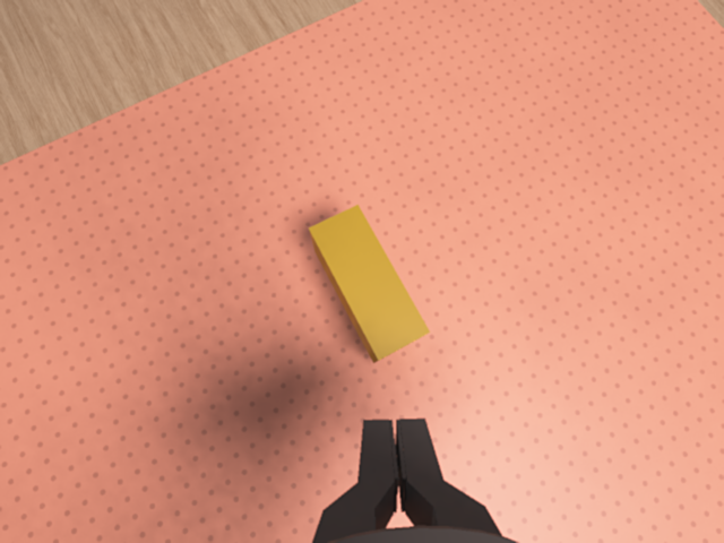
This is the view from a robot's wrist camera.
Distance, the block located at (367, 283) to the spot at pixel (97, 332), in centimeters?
Roughly 15.4 centimeters.
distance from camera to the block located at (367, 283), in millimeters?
Estimated at 206 millimeters.
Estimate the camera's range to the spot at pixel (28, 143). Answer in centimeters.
I'd say 96.2 centimeters.
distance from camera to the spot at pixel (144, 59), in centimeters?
It's roughly 102.4 centimeters from the lens.
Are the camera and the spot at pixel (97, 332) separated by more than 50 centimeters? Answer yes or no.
No.
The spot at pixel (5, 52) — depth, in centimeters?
I'd estimate 101.7 centimeters.
